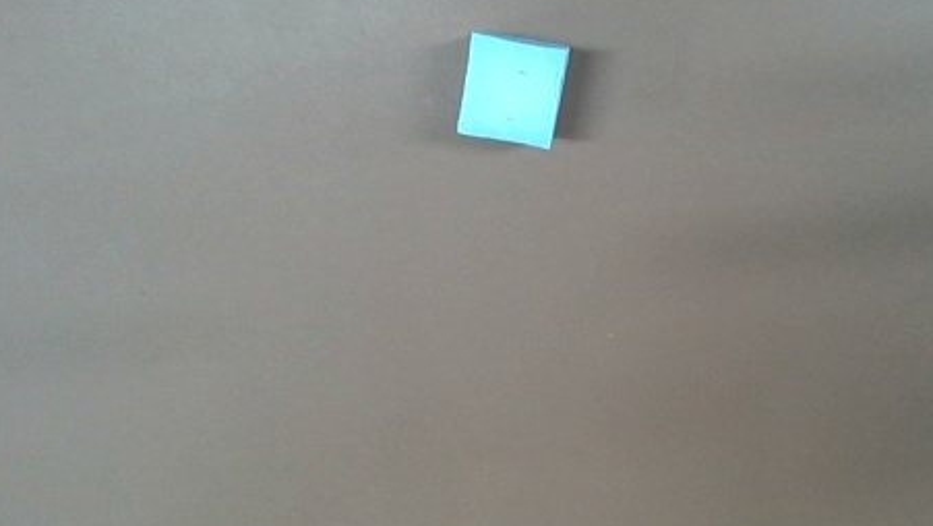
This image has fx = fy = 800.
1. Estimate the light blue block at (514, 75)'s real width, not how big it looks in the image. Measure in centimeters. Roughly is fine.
6cm
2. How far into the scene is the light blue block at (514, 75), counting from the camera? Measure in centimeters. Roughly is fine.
48cm
